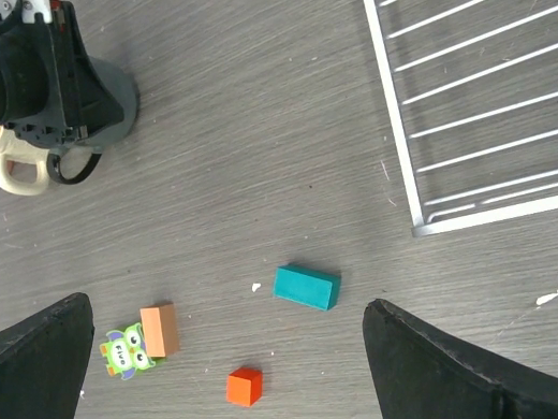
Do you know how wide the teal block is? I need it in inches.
~1.1 inches
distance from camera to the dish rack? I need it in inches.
~12.3 inches
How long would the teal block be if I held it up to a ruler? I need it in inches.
~2.1 inches
